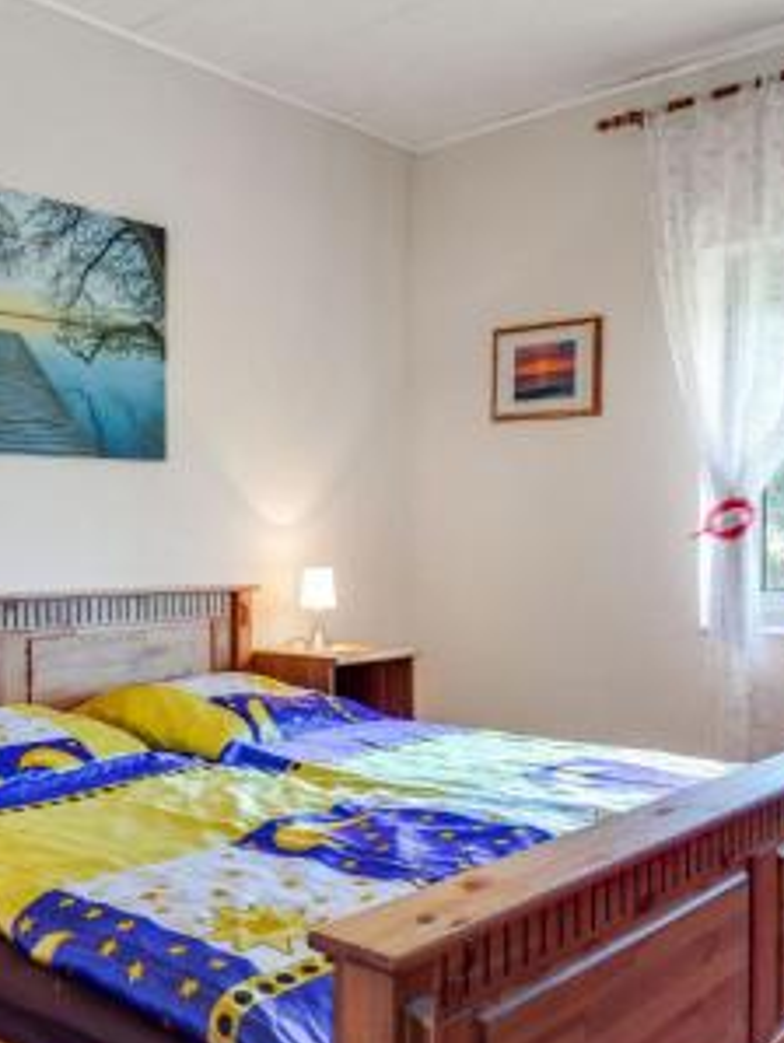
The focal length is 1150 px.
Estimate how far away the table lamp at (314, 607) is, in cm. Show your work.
Edges: (316, 565), (320, 650)
Physical size ≈ 29.6 cm
Apparent size = √((320 − 316)² + (650 − 565)²) = 85 px
Depth = focal length × physical size ÷ apparent size = 1150 × 29.6 ÷ 85 = 400.5 cm
